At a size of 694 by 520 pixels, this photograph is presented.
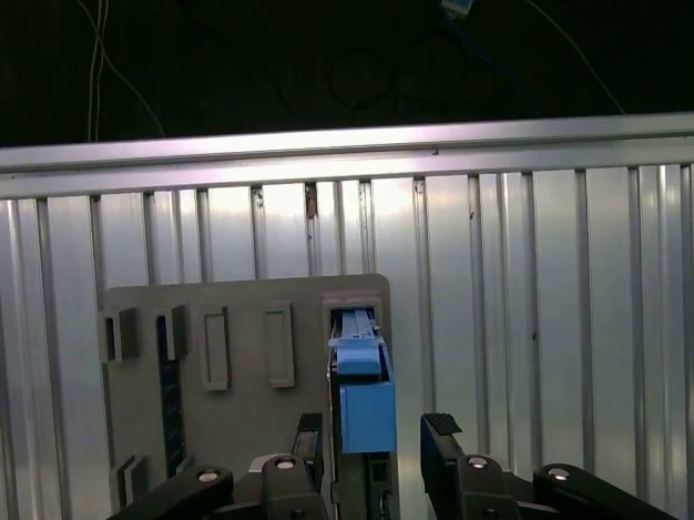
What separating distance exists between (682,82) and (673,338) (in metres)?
1.155

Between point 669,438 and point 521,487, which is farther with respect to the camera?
point 669,438

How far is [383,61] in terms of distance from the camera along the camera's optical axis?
1133mm

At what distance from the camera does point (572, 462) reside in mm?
331

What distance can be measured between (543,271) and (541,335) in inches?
1.90

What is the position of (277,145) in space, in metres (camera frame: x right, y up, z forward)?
(-0.050, 0.083, 0.321)

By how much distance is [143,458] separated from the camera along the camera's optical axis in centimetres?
31.5

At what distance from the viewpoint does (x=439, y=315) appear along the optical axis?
328 millimetres

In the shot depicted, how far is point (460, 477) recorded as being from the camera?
104 millimetres

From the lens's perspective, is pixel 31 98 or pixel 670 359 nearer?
pixel 670 359

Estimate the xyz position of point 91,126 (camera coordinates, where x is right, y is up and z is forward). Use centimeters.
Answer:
(-66.8, 34.8, 113.9)

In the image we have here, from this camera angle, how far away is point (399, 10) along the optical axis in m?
1.136

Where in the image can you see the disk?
(361, 408)

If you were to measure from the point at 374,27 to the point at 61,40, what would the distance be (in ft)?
2.689

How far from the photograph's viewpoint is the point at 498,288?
12.94 inches

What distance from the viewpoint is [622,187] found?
32.7cm

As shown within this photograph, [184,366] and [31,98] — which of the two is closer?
[184,366]

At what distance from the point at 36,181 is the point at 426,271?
0.296 metres
